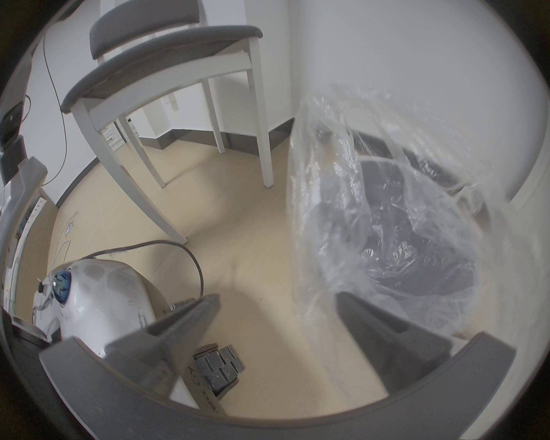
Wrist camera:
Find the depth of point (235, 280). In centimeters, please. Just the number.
32.9

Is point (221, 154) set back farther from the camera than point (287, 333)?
yep

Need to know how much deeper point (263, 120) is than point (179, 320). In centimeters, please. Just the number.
27.2

